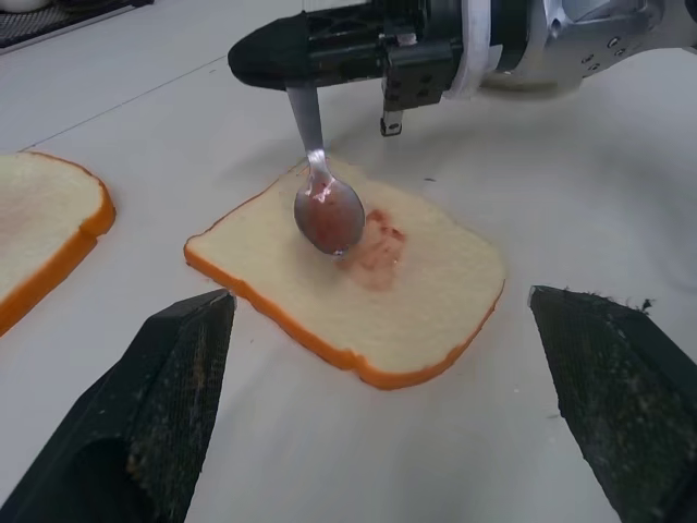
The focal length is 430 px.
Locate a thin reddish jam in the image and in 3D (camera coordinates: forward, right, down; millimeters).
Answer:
(377, 248), at (232, 16, -9)

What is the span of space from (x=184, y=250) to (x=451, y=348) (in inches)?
5.76

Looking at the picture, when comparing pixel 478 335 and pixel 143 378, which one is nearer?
pixel 143 378

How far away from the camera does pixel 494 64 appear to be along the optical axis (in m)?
0.22

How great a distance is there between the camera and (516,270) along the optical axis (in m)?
0.23

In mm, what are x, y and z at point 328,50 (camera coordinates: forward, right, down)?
(199, -9, -100)

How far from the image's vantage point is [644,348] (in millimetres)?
66

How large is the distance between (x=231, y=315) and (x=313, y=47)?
0.484 ft

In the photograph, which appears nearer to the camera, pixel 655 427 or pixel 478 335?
pixel 655 427

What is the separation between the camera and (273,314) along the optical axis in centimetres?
20.7

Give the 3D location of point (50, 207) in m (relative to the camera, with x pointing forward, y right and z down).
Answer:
(0.242, -0.170, -0.033)

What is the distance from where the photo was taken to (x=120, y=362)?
0.219 ft

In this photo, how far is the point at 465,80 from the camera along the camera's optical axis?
8.46 inches

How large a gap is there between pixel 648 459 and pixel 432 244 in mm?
176

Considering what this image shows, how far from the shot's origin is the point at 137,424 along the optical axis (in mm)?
59

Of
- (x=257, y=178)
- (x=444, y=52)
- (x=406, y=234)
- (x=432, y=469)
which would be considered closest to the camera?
(x=432, y=469)

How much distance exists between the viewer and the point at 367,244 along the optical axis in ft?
0.77

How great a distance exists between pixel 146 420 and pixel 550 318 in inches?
3.15
